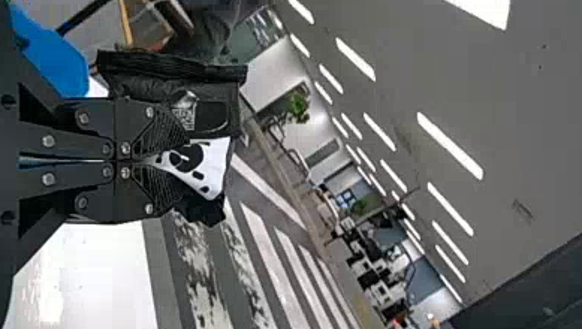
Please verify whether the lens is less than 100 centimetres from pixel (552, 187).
no
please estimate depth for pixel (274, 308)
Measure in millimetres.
approximately 2848 millimetres
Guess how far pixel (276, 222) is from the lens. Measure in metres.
approximately 4.702 metres
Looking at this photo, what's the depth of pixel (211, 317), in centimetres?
approximately 201.9 centimetres
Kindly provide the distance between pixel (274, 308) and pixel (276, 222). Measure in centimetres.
approximately 190.4 centimetres
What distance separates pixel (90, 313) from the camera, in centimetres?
approximately 41.1 centimetres
